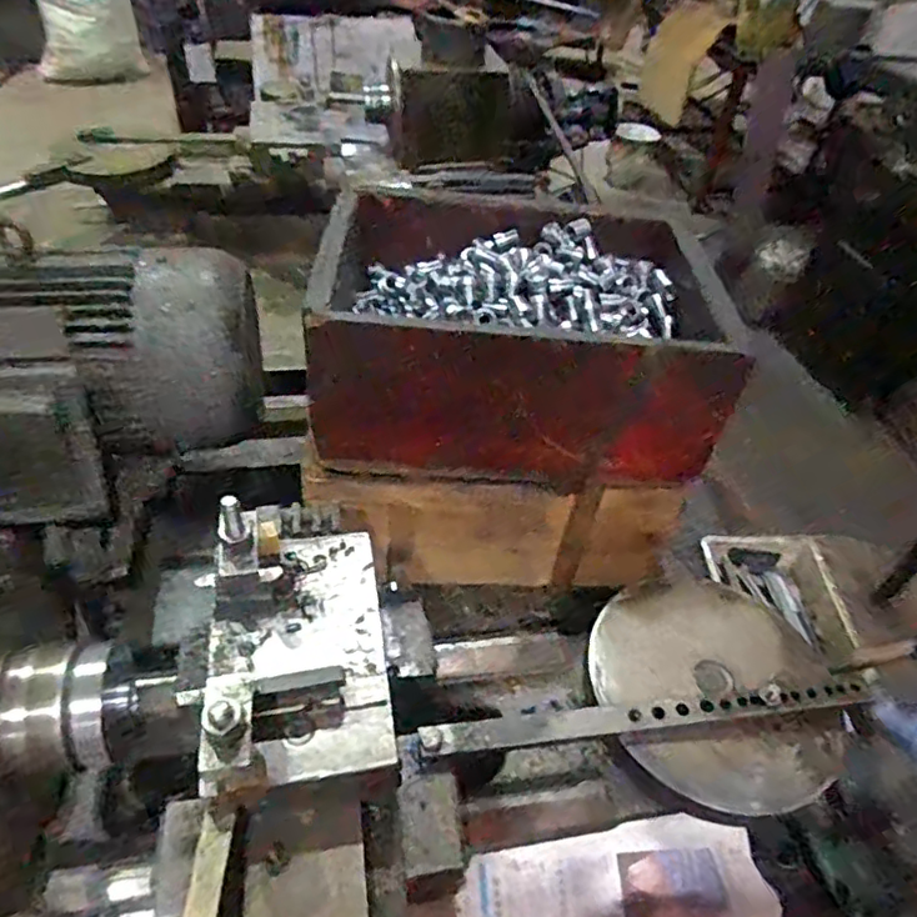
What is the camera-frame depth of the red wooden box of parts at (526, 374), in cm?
66.0
